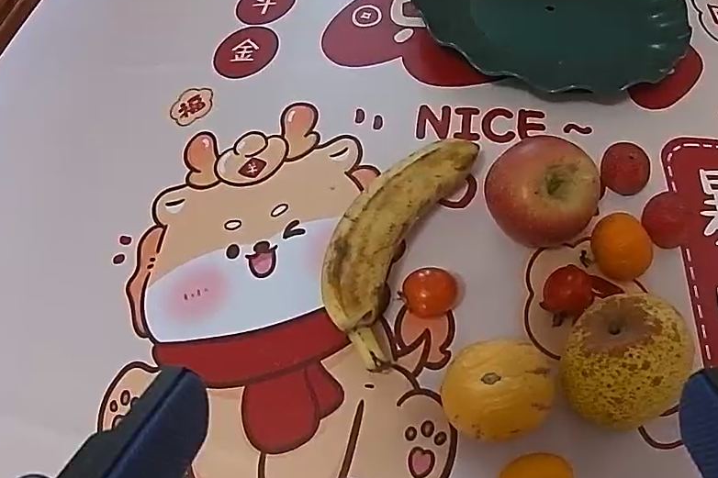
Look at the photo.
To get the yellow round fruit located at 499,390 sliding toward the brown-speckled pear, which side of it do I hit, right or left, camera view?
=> left
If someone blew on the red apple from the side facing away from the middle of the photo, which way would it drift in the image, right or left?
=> left
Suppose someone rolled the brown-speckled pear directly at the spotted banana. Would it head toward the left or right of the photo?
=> left
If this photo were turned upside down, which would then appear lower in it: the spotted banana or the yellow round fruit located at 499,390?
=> the spotted banana
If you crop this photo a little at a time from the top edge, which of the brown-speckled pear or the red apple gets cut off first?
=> the red apple
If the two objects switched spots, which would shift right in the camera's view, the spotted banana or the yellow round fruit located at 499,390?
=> the spotted banana
